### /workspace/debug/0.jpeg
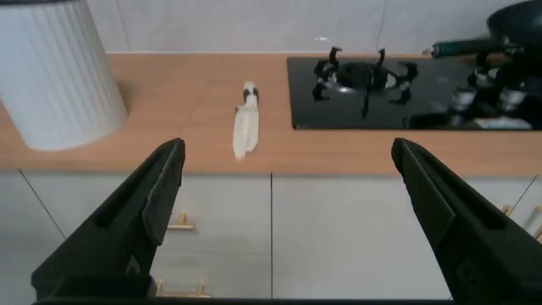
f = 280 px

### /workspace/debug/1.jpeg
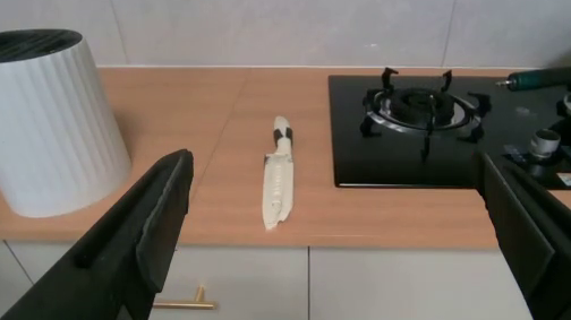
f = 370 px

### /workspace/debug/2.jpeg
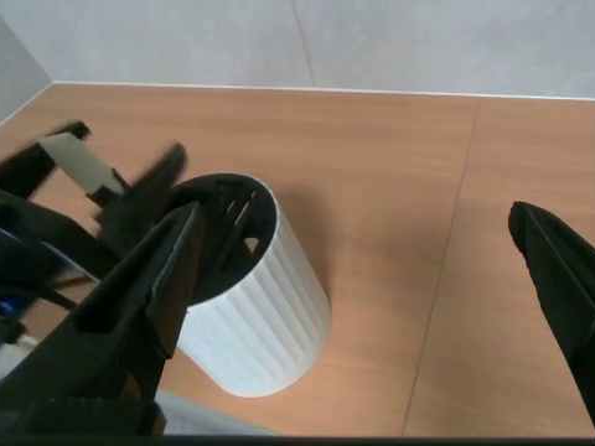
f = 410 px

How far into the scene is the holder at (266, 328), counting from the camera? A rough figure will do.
365 mm
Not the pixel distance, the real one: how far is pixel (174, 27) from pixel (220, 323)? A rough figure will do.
720 mm
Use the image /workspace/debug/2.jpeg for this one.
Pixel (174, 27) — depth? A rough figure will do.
840 mm
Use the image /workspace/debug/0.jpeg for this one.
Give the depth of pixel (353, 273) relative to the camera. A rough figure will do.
620 mm
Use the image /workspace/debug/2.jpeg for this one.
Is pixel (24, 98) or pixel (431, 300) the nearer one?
pixel (431, 300)
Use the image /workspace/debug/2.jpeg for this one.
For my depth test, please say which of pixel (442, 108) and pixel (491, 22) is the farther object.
pixel (442, 108)
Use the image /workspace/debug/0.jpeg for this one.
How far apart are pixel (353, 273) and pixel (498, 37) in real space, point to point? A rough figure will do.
619 mm
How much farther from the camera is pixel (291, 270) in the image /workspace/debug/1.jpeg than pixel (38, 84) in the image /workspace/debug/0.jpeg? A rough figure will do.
158 mm
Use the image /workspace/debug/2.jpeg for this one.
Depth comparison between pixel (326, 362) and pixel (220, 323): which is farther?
pixel (326, 362)
